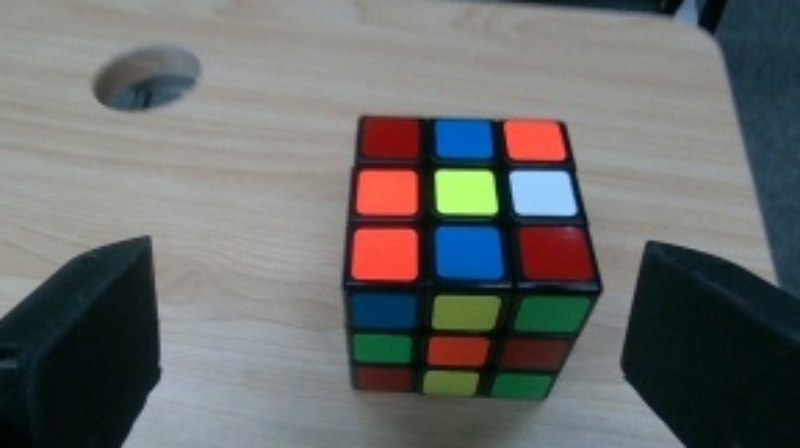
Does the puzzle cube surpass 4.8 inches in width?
No.
